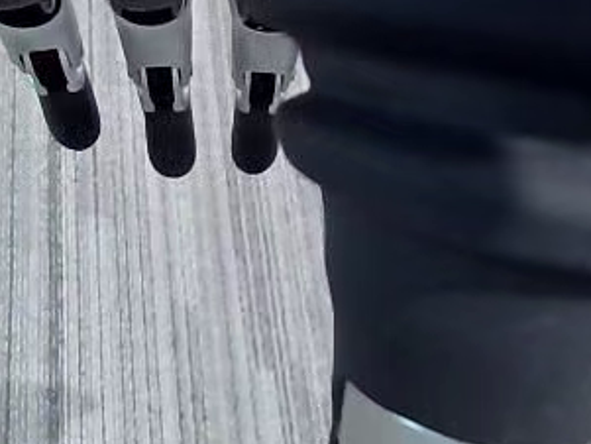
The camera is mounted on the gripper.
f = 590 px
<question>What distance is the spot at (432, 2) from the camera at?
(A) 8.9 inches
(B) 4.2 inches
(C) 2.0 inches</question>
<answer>(C) 2.0 inches</answer>
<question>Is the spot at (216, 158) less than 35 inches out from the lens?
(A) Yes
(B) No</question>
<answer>(A) Yes</answer>
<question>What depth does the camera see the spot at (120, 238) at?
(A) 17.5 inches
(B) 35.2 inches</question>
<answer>(A) 17.5 inches</answer>
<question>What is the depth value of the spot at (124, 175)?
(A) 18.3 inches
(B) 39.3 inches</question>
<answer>(A) 18.3 inches</answer>
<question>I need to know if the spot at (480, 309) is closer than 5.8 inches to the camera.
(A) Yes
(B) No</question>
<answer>(A) Yes</answer>
